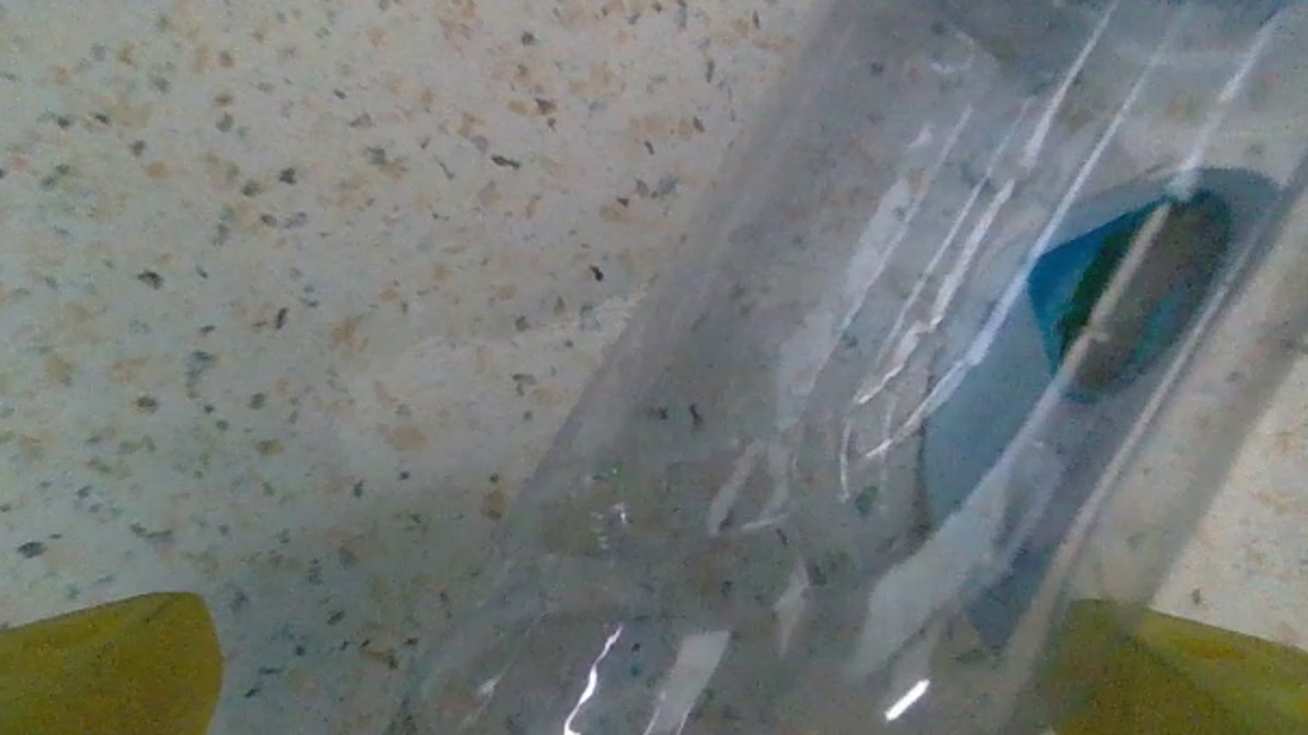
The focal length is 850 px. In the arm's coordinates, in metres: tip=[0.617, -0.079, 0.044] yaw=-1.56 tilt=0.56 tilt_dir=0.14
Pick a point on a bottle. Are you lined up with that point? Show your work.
Bottle: pixel (950, 364)
Going straight down, the gripper lands at: (640, 597)
Error right in the picture ≈ 0.041 m
Error up in the picture ≈ 0.032 m
Picture right, in the arm's axes = (cos(yaw), sin(yaw)) = (cos(-1.56), sin(-1.56)) = (0.011, -1.000)
Picture up, in the arm's axes = (-sin(yaw), cos(yaw)) = (1.000, 0.011)
Move = error right · picture right + error up · picture up = 0.041 · (0.011, -1.000) + 0.032 · (1.000, 0.011) = (0.032, -0.041) m
Target = tip + move = (0.617, -0.079) + (0.032, -0.041) = (0.649, -0.120) m
Length of the move = √(0.032² + (-0.041)²) = 0.052 m
Lined up (within 0.02 m)? 0.052 ≥ 0.02, so no
